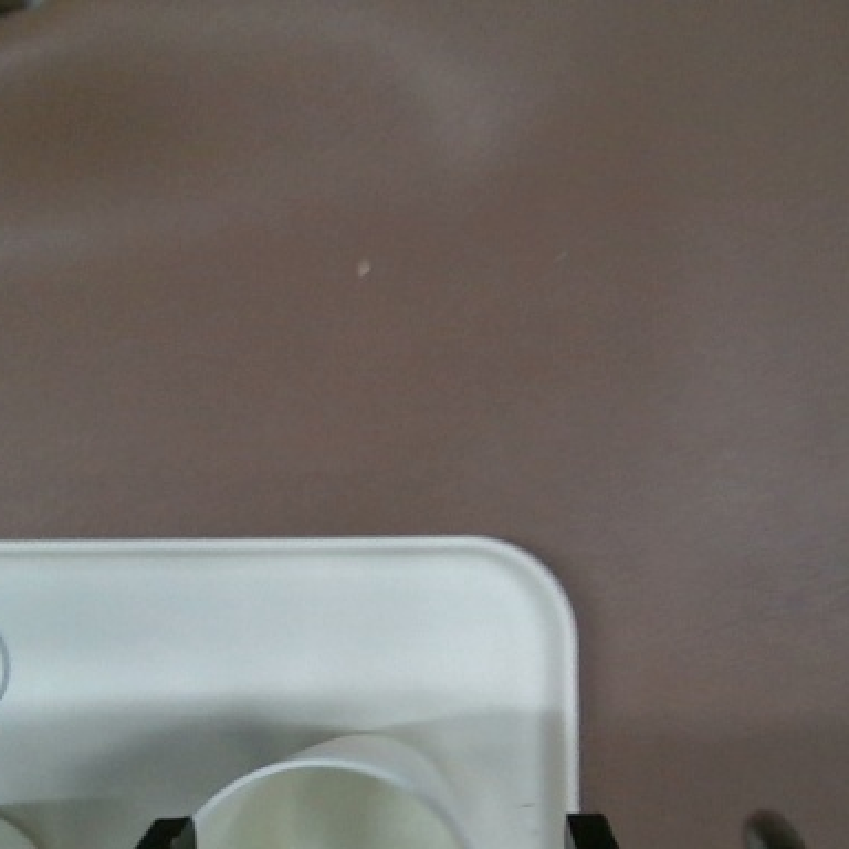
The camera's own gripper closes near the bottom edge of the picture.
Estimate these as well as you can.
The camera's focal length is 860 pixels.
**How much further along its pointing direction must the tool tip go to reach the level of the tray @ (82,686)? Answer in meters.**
0.115 m

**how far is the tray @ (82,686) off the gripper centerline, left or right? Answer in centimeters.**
Left by 10.2 cm

